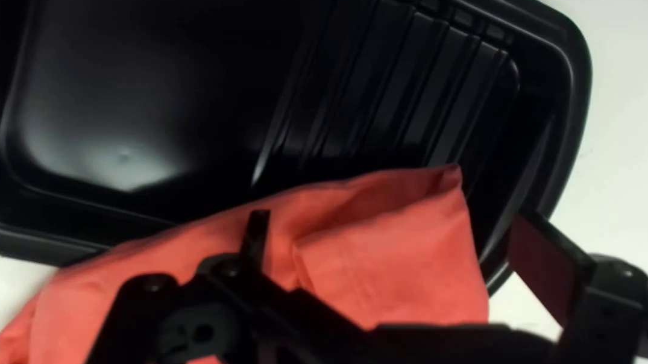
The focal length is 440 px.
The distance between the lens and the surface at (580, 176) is 245mm.
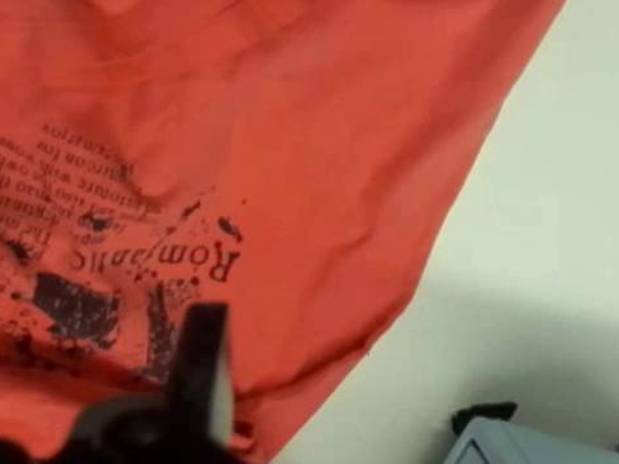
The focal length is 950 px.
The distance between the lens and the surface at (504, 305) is 571mm.
